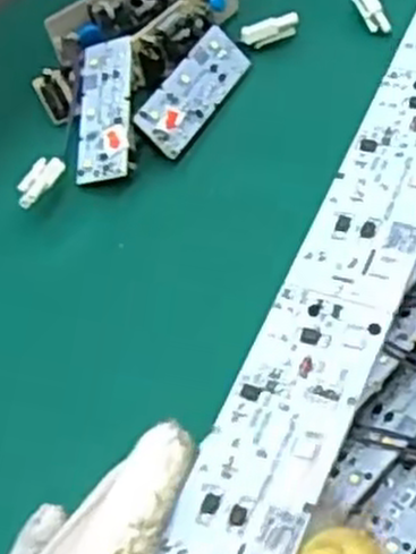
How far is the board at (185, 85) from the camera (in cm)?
39.0
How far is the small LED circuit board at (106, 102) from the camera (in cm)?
38.4
